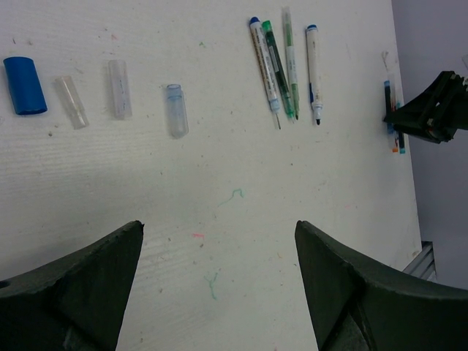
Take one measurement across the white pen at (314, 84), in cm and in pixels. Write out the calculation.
Actual size ≈ 13.6 cm
Endpoints: (311, 25), (317, 124)
Apparent size = √((317 − 311)² + (124 − 25)²) = 99 px
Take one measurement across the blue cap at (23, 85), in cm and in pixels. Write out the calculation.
Actual size ≈ 3.2 cm
Endpoints: (15, 57), (32, 113)
Apparent size = √((32 − 15)² + (113 − 57)²) = 59 px
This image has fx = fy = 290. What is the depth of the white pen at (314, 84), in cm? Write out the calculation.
Depth = focal length × actual size ÷ apparent size = 290 × 13.6 ÷ 99 = 39.8 cm
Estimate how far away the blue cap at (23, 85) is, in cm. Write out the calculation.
Depth = focal length × actual size ÷ apparent size = 290 × 3.2 ÷ 59 = 15.7 cm
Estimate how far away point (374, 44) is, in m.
0.560
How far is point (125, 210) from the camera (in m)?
0.210
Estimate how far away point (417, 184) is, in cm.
70.2
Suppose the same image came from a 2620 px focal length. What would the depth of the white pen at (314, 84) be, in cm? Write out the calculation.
Depth = focal length × actual size ÷ apparent size = 2620 × 13.6 ÷ 99 = 359.9 cm
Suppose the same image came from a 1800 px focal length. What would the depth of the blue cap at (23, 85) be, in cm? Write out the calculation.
Depth = focal length × actual size ÷ apparent size = 1800 × 3.2 ÷ 59 = 97.6 cm
